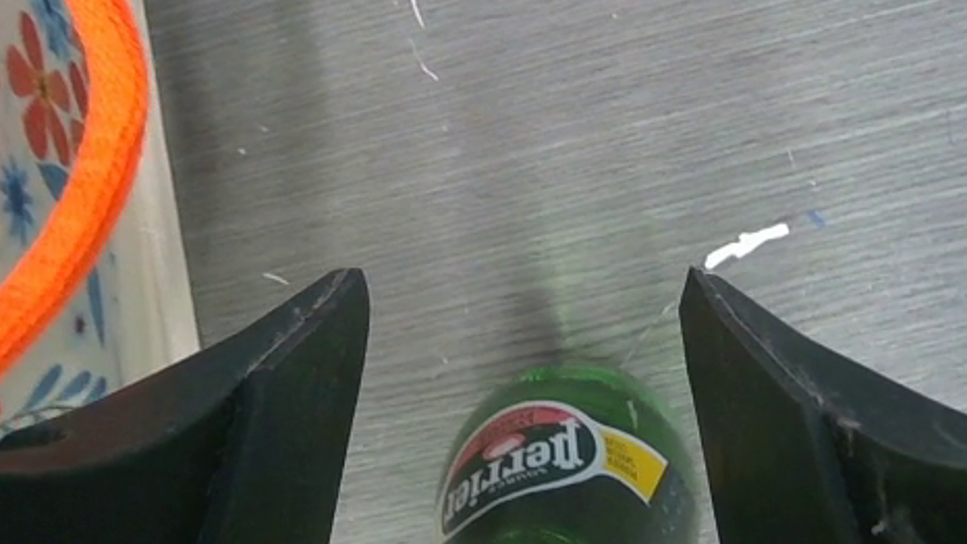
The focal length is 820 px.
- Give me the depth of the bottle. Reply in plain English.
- Its depth is about 0.142m.
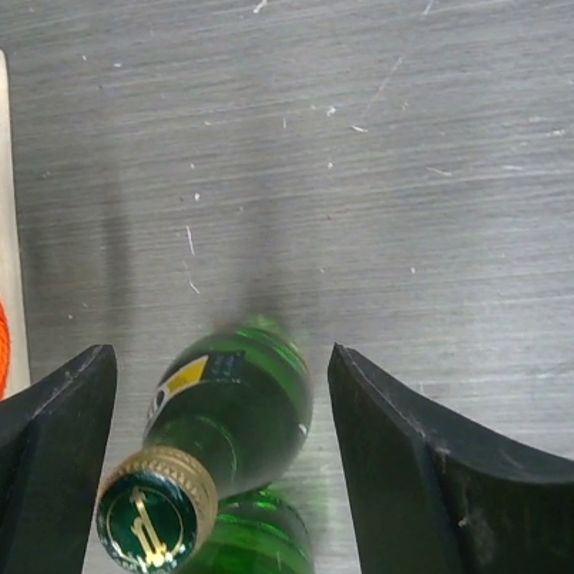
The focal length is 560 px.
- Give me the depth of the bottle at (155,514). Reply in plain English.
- Its depth is about 0.129m.
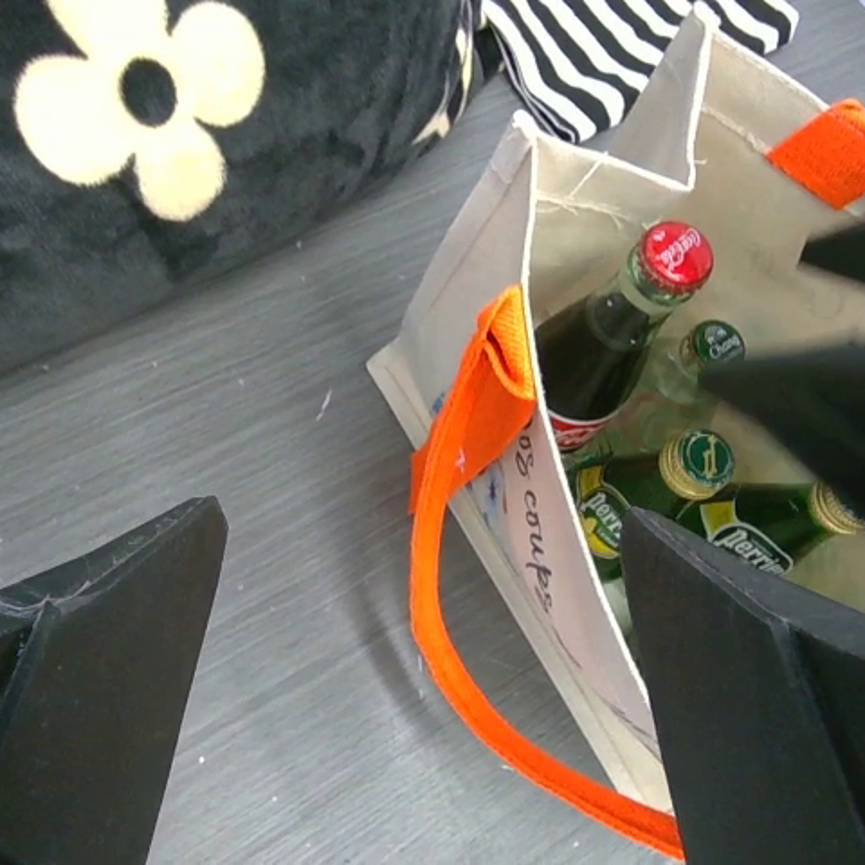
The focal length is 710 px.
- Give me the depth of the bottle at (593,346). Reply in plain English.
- Its depth is about 0.293m.
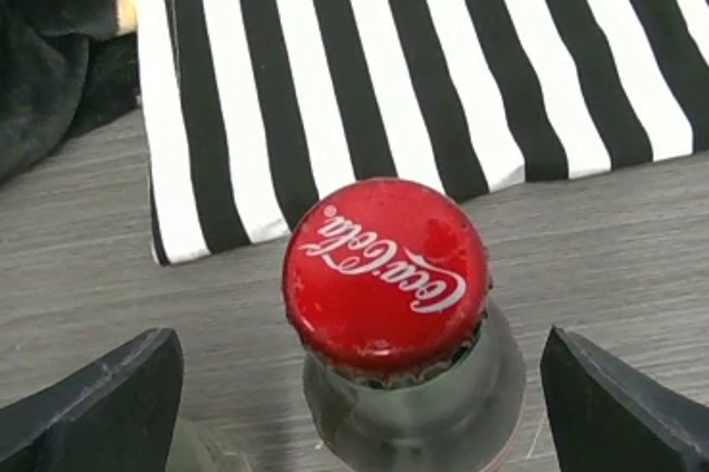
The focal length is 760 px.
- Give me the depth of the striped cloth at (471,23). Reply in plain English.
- Its depth is about 0.375m.
